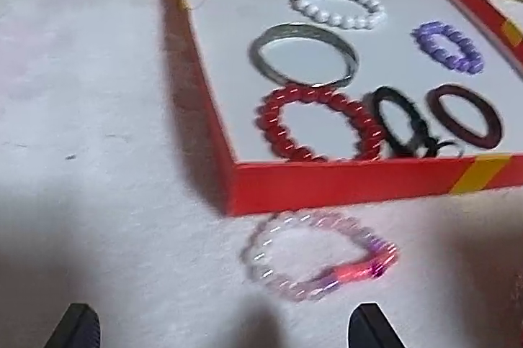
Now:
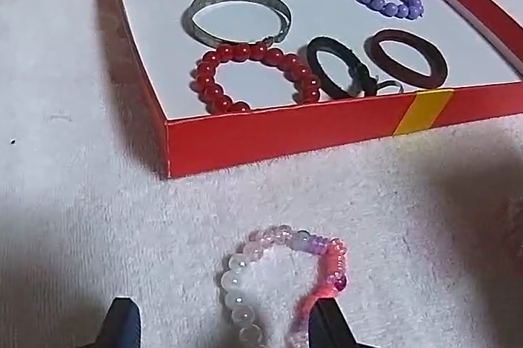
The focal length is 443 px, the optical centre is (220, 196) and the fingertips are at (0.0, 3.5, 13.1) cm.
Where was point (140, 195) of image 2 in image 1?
[198, 228]
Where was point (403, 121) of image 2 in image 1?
[459, 182]
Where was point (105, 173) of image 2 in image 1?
[164, 201]
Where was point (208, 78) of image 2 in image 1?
[274, 117]
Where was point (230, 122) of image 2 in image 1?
[296, 168]
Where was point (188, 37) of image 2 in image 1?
[254, 71]
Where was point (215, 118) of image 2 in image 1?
[283, 163]
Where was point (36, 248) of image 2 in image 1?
[86, 267]
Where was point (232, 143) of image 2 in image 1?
[295, 188]
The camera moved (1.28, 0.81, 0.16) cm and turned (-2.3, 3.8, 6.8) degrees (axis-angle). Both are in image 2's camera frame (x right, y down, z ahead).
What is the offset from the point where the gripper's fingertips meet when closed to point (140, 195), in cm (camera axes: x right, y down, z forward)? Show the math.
Same point in image 1: (198, 228)
Lens distortion: small
Without the rotation = (198, 228) rotated by (2.3, -3.8, -6.8) degrees = (171, 214)
Parallax in x = 171 − 140 = 31 px
Pixels from centre = 171 − 220 = -49 px
Depth = (focal length × move right − pixels from centre × move ahead) / parallax = (443 × 1.28 − (-49) × 0.16) / 31 = (567.04 − (-7.84)) / 31 = 574.88 / 31 = 18.5 cm
Right of the camera = (x − centre x) × depth / focal length = (140 − 220) × 18.5 / 443 = -3.3 cm
Down from the camera = (y − centre y) × depth / focal length = (195 − 196) × 18.5 / 443 = 0.0 cm
Offset = (right, down, depth) − fingertips = (-3.3, 0.0, 18.5) − (0.0, 3.5, 13.1) = (-3.3, -3.5, 5.4) cm
Between the fingers? no
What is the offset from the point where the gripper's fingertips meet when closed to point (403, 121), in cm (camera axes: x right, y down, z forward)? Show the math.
Same point in image 1: (459, 182)
Lens distortion: too large to triangulate
Depth by eye ≈ 19.8 cm
Right of the camera ≈ 8.8 cm
Down from the camera ≈ -3.6 cm
Offset = (right, down, depth) − fingertips = (8.8, -3.6, 19.8) − (0.0, 3.5, 13.1) = (8.8, -7.1, 6.7) cm
Between the fingers? no
